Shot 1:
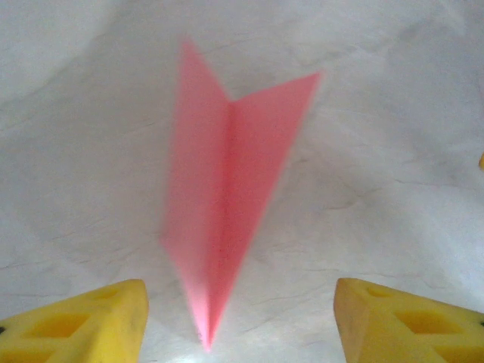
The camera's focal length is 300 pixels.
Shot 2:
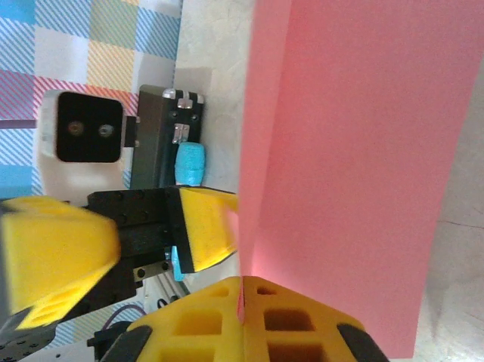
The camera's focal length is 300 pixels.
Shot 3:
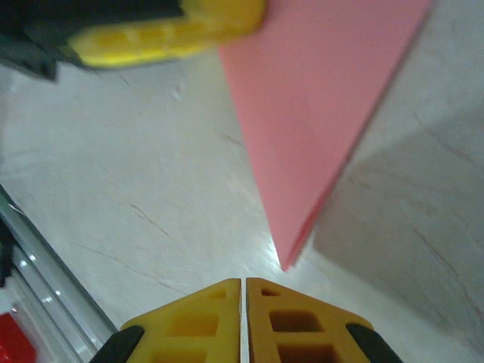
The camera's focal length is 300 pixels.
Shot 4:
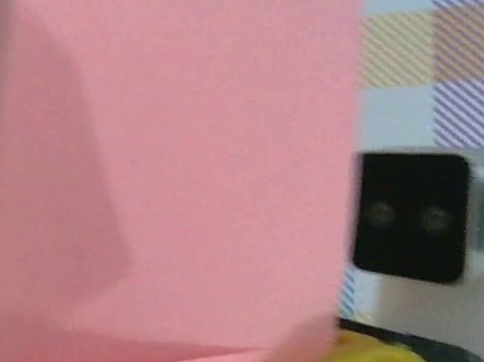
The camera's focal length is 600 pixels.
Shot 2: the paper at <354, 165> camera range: 20.9 cm
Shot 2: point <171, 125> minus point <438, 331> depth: 27.5 cm
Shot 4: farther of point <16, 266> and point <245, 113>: point <245, 113>
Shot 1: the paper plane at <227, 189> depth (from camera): 23.6 cm
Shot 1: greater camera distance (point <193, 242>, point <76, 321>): point <193, 242>
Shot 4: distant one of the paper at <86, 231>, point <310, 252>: point <310, 252>
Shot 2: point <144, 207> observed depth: 20.5 cm
